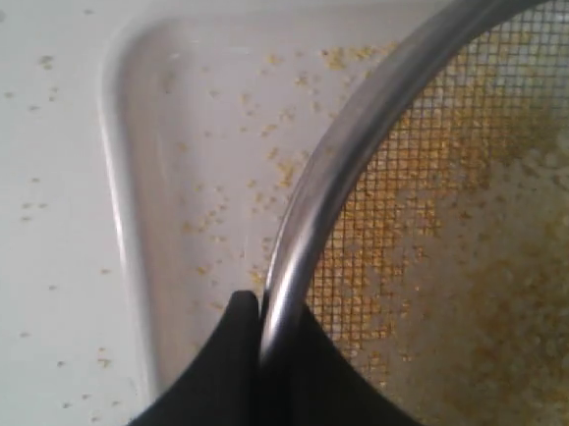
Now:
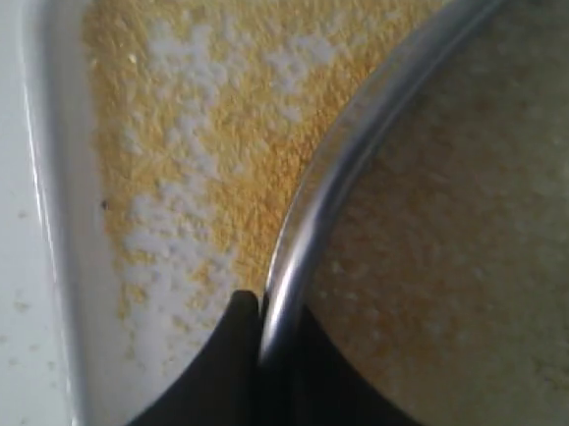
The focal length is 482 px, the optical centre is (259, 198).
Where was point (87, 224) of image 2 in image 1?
[167, 274]
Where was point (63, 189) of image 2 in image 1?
[143, 242]
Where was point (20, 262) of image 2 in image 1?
[104, 316]
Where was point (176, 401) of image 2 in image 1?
on the gripper
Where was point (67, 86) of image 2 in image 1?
[145, 145]
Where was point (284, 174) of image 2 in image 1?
hidden
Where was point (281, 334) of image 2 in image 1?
on the gripper
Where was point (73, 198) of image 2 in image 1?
[152, 250]
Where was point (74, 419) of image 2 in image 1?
out of view
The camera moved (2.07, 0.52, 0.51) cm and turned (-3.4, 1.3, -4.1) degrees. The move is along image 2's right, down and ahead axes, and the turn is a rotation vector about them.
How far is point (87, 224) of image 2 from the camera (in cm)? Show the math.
Same point in image 1: (167, 274)
Lens distortion: small
With the camera's turn undone = (167, 274) rotated by (3.4, -1.3, 4.1) degrees = (152, 238)
Shift in x = 152 - 87 = 65 px
Pixels from centre = 152 - 259 = -107 px
Depth = (focal length * move right - pixels from centre * move ahead) / shift = (482 * 2.07 - (-107) * 0.51) / 65 = (997.74 - (-54.57)) / 65 = 1052.31 / 65 = 16.2 cm
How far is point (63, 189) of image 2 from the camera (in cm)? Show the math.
Same point in image 1: (143, 242)
Lens distortion: small
With the camera's turn undone = (143, 242) rotated by (3.4, -1.3, 4.1) degrees = (130, 205)
Shift in x = 130 - 63 = 67 px
Pixels from centre = 130 - 259 = -129 px
Depth = (focal length * move right - pixels from centre * move ahead) / shift = (482 * 2.07 - (-129) * 0.51) / 67 = (997.74 - (-65.79)) / 67 = 1063.53 / 67 = 15.9 cm
